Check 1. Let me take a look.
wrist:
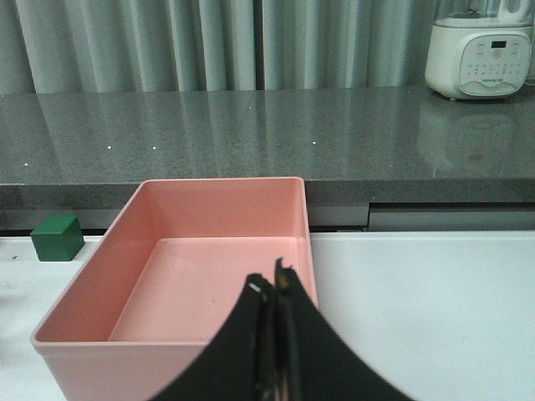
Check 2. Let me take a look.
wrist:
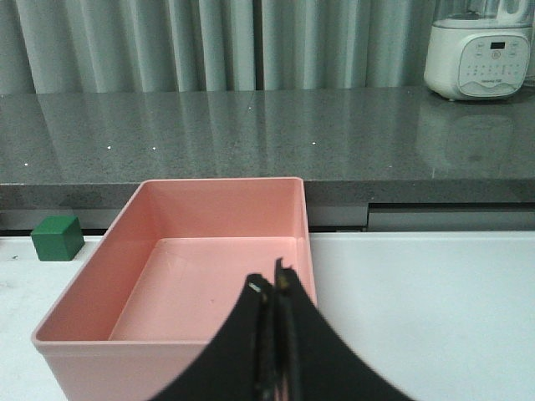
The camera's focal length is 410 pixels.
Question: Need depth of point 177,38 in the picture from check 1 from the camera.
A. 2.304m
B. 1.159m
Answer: B.

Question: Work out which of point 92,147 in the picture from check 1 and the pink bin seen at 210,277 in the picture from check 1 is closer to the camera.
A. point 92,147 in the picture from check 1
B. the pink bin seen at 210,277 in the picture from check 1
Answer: B.

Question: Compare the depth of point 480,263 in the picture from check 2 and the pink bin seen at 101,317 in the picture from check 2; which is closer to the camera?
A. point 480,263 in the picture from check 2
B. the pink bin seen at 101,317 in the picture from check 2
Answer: B.

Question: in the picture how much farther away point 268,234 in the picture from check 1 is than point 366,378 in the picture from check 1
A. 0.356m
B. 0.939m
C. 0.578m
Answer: C.

